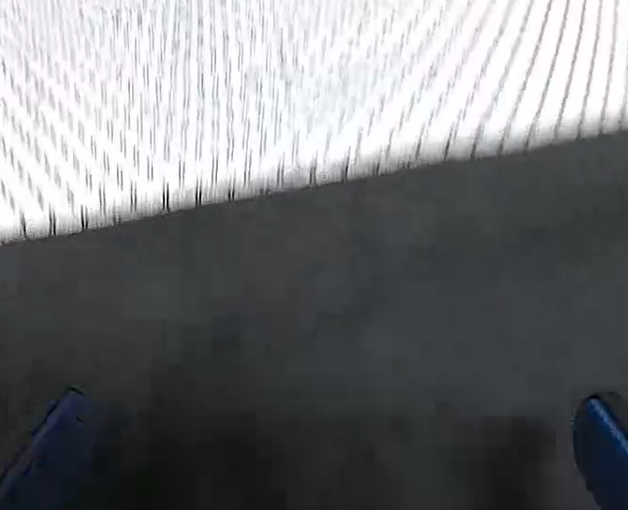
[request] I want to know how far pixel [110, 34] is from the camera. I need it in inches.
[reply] 9.3 in
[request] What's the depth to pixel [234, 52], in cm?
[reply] 23.0 cm
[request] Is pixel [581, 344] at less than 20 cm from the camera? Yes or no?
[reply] yes
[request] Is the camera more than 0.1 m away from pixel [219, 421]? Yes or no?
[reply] yes
